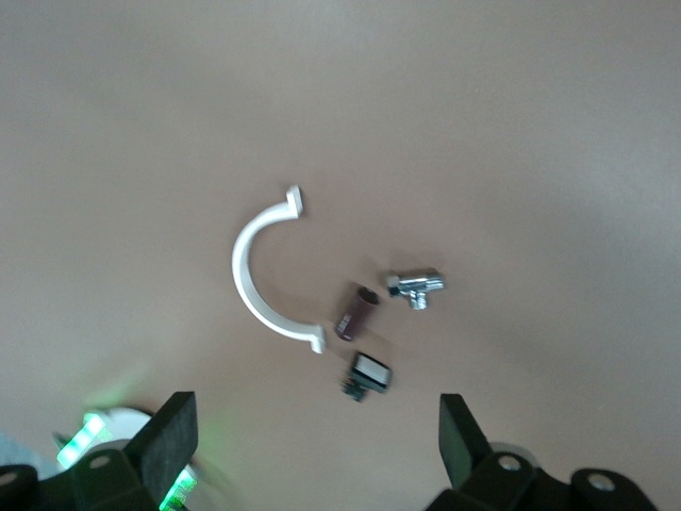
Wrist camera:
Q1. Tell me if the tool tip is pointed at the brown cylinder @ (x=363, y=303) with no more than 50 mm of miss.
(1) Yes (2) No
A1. 1

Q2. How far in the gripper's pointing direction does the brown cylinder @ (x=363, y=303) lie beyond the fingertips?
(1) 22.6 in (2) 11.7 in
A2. 2

